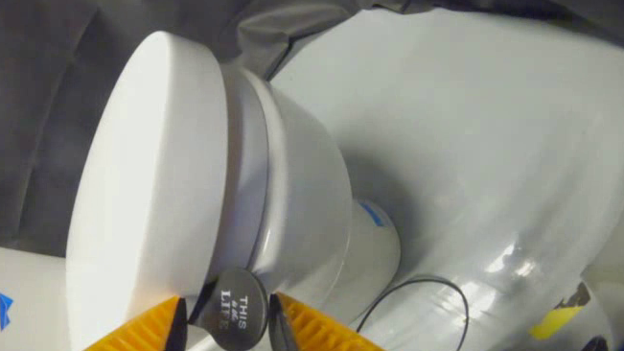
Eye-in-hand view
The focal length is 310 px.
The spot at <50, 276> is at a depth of 38 cm.
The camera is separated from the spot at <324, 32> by 83 cm.
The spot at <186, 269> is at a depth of 13 cm.
